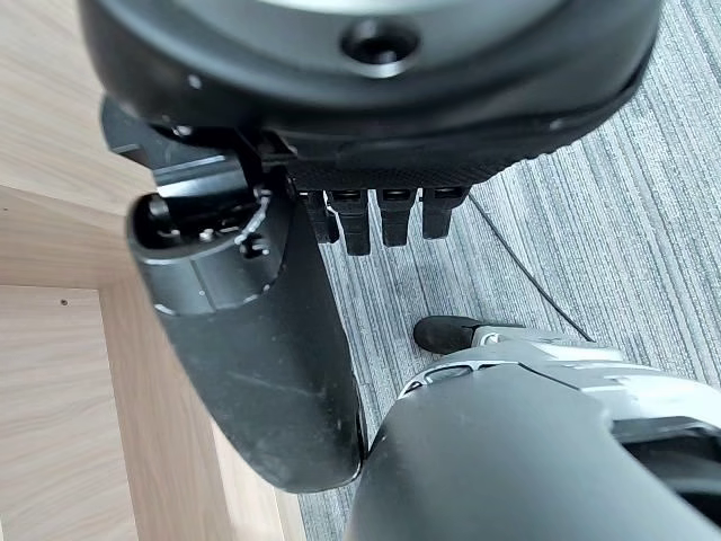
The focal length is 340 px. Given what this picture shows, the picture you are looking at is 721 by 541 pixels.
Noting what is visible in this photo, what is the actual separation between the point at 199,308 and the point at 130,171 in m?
0.338

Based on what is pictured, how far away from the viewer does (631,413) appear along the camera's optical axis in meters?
0.080

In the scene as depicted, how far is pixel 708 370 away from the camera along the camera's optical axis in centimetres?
49.7

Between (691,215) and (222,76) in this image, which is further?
(691,215)

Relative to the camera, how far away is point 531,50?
0.042m

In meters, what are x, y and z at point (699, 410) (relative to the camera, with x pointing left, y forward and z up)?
(-0.081, 0.080, -0.031)

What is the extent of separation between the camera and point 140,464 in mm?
518

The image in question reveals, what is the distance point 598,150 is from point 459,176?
638mm

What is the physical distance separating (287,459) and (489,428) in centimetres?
5.2

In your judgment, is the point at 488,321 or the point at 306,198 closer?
the point at 306,198

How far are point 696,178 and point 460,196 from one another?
0.648 meters

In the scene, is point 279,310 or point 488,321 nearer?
point 279,310

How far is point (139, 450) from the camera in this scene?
52.0 centimetres

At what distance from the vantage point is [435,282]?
59.3 centimetres

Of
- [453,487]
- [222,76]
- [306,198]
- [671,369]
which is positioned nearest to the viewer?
[222,76]

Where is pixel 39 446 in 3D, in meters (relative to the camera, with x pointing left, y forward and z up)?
(0.401, 0.420, -0.207)

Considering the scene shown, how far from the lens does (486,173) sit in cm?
7.1

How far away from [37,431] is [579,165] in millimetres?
867

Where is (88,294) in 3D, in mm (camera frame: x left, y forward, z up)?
(432, 541, -21)

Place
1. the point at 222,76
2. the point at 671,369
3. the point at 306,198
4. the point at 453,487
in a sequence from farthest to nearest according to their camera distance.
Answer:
the point at 671,369 > the point at 306,198 > the point at 453,487 > the point at 222,76

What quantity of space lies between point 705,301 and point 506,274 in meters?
0.284

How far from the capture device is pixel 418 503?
0.218 feet

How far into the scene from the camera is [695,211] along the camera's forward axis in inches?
20.26
